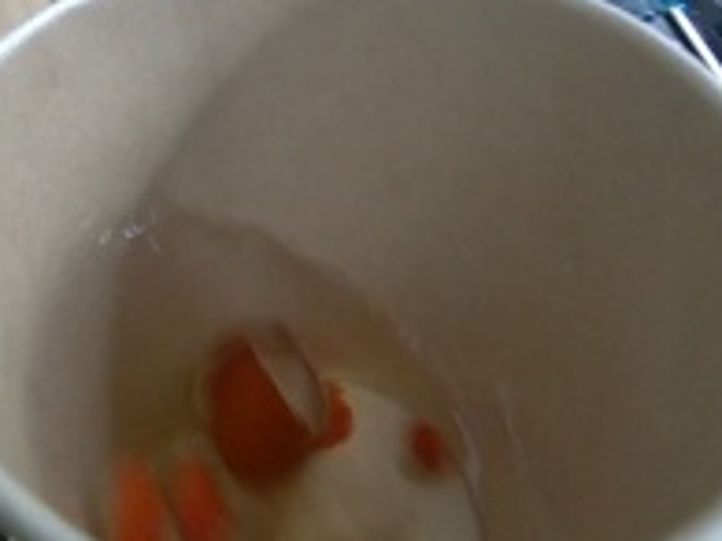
Prompt: What depth does the camera see the surface at (449,190) at? Reply in plain English.
Response: From where the picture was taken, the surface at (449,190) is about 12.6 cm away.

Prompt: I need to know which of the surface at (38,68) and the surface at (523,113) is farther from the camera. Reply in plain English.
Response: Of the surface at (38,68) and the surface at (523,113), the one farther from the camera is the surface at (523,113).

Prompt: At which pixel can you see the cup, and how far away, in centimeters?
Response: (605,231), 10.2 cm

